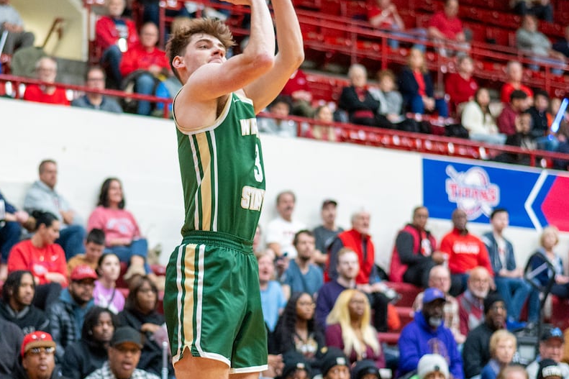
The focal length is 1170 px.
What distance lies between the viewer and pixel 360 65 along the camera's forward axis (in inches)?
551

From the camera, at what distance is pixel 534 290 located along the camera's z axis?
39.8 feet

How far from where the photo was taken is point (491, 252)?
12.5m

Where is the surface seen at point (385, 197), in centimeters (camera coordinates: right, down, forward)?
(107, 9, 1261)

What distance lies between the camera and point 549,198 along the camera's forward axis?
13483 mm

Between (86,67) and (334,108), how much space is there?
10.3 feet

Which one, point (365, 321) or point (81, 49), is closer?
point (365, 321)

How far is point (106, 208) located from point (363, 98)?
12.9 feet

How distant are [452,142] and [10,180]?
16.8 feet

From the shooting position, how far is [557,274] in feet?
41.3

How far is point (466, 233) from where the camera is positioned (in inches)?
484

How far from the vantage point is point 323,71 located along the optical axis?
15710mm

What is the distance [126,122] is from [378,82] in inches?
175

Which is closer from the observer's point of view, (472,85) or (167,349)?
(167,349)

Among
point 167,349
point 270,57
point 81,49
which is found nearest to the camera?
point 270,57

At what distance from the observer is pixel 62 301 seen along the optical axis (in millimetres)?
8616

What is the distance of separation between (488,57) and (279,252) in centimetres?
663

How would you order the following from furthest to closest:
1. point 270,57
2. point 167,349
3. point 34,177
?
point 34,177, point 167,349, point 270,57

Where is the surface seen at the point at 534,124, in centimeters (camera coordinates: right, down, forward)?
(304, -79, 1459)

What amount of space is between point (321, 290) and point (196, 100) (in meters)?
6.33

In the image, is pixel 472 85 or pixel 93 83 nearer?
pixel 93 83

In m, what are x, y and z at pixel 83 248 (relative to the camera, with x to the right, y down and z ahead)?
(-1.72, 0.50, 9.91)

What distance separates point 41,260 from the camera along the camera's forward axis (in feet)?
30.3
